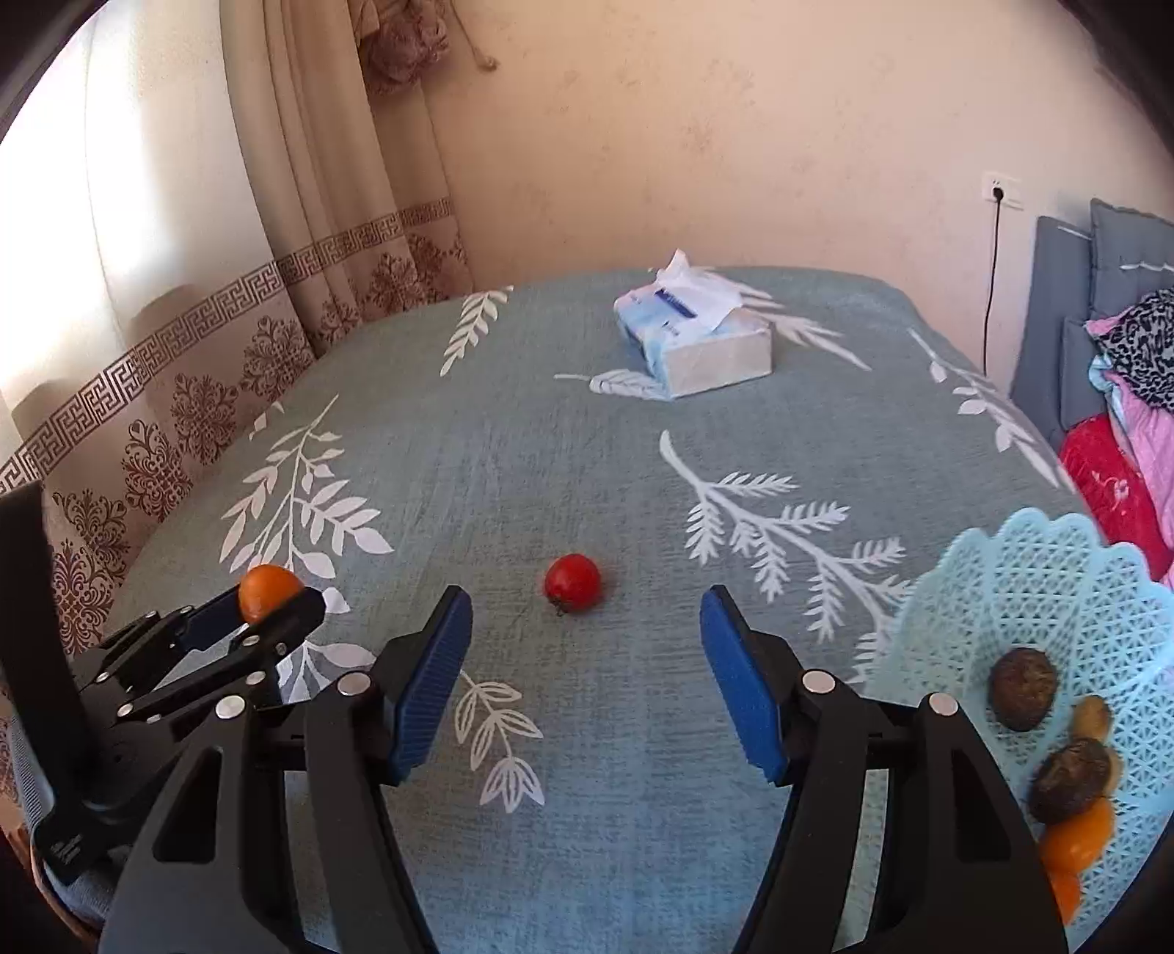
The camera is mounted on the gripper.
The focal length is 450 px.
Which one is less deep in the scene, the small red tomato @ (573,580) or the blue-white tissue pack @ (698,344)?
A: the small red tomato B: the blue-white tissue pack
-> A: the small red tomato
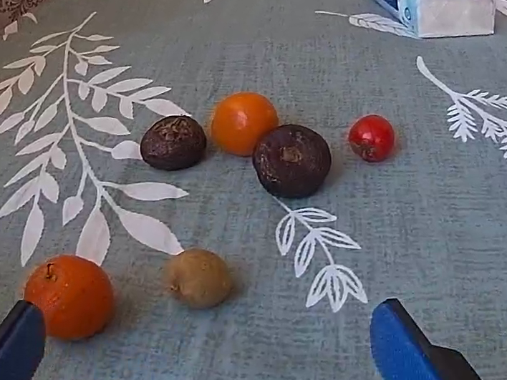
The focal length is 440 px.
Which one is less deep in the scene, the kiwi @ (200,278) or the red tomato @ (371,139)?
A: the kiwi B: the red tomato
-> A: the kiwi
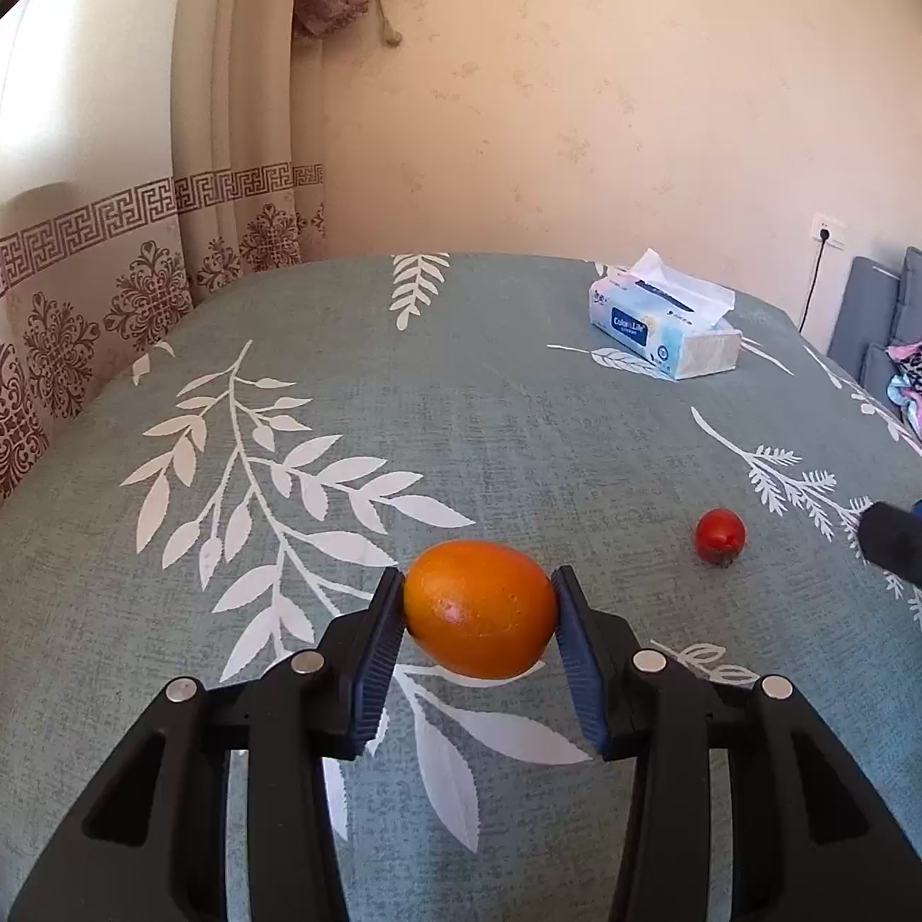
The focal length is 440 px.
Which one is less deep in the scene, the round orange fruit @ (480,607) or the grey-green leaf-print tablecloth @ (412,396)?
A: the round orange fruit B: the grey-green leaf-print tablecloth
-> A: the round orange fruit
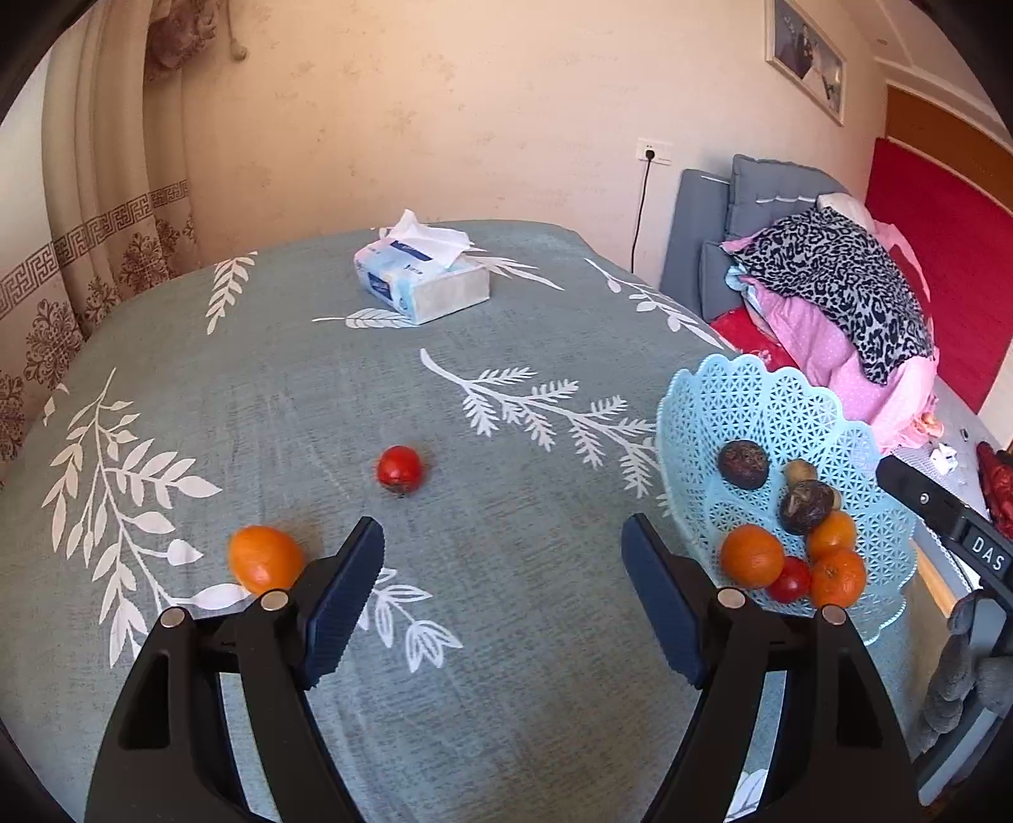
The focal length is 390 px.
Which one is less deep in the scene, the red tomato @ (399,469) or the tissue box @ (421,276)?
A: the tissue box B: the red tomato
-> B: the red tomato
